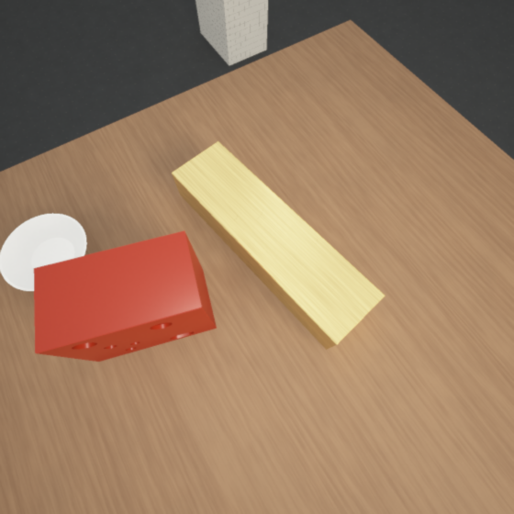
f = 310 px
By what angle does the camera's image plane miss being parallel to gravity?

68°

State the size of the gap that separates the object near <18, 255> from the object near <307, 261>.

10.7 cm

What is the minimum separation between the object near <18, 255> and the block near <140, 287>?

2.3 cm

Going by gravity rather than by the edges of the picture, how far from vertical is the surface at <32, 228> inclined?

49°

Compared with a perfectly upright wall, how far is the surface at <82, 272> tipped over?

90°

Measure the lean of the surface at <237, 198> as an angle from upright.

90°

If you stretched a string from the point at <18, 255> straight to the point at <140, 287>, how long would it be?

18.9 cm

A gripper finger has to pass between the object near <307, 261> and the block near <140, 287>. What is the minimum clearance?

3.7 cm

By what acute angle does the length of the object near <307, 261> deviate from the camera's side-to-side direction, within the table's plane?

48°

